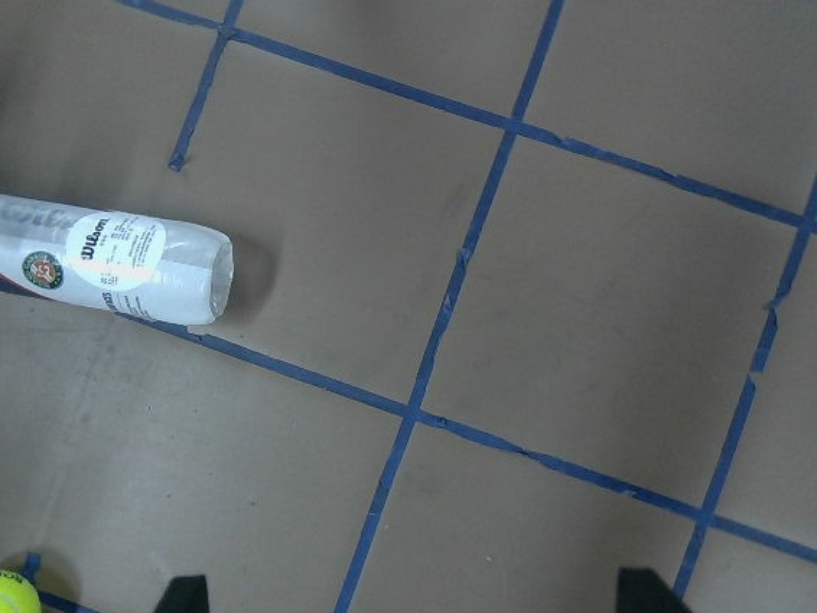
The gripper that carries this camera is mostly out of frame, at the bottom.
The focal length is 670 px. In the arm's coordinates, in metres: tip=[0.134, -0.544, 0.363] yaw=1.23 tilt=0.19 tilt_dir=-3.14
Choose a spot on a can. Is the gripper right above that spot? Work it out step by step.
Can: at (81, 268)
Spot straight below the gripper: (406, 458)
Gap right in the picture ≈ -0.222 m
Gap up in the picture ≈ 0.141 m
Picture right, in the arm's axes = (cos(yaw), sin(yaw)) = (cos(1.23), sin(1.23)) = (0.334, 0.942)
Picture up, in the arm's axes = (-sin(yaw), cos(yaw)) = (-0.942, 0.334)
Move = gap right · picture right + gap up · picture up = -0.222 · (0.334, 0.942) + 0.141 · (-0.942, 0.334) = (-0.207, -0.162) m
New position = tip + move = (0.134, -0.544) + (-0.207, -0.162) = (-0.073, -0.706) m
Distance to move = √((-0.207)² + (-0.162)²) = 0.263 m
Lined up (within 0.02 m)? 0.263 ≥ 0.02, so no
